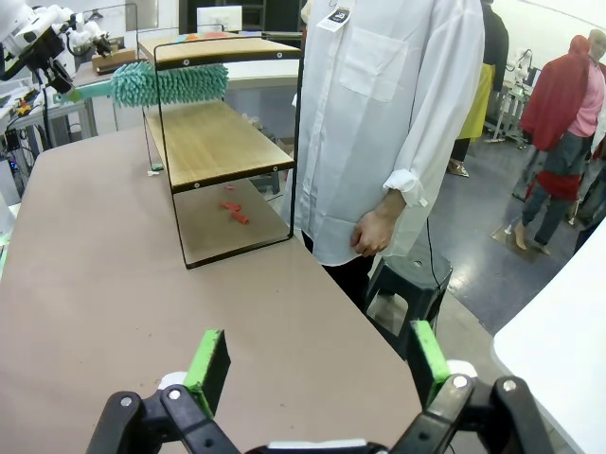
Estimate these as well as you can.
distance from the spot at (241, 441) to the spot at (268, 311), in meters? approx. 0.206m
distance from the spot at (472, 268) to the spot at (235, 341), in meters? approx. 1.826m
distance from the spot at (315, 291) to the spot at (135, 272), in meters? approx. 0.311m
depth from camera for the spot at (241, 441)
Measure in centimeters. approx. 34.6cm
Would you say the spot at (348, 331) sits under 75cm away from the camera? yep
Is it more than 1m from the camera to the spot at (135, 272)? nope
